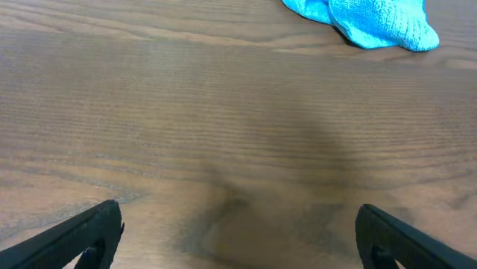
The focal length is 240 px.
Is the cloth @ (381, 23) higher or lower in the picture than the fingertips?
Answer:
In the picture, the cloth @ (381, 23) appears higher than the fingertips.
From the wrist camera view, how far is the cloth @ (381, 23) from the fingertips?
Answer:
The cloth @ (381, 23) is located 301 millimeters from the end effector's fingertips.
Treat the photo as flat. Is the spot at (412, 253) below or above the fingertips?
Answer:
In the photo, the spot at (412, 253) is below the fingertips.
